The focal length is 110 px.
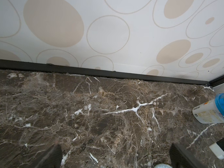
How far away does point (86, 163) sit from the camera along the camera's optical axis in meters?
0.23

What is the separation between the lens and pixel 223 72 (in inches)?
20.55

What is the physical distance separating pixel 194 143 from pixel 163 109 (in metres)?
0.15

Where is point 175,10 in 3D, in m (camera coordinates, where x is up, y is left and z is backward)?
(0.146, -0.135, -0.232)

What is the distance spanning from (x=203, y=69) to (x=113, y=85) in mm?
431

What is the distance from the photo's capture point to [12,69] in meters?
0.26

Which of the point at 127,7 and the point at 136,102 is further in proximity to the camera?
the point at 136,102

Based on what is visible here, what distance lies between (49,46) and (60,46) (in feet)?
0.09

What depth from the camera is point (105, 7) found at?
212 mm

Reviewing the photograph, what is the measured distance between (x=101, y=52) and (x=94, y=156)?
24.1 cm

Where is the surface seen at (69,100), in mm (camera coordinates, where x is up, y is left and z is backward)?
(-38, 102, -266)

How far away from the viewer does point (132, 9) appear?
8.69 inches

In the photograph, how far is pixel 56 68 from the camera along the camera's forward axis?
30.6cm

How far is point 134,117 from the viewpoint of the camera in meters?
0.31

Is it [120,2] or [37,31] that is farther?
[37,31]

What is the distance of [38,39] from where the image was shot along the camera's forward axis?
9.72 inches

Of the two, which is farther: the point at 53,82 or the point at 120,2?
the point at 53,82
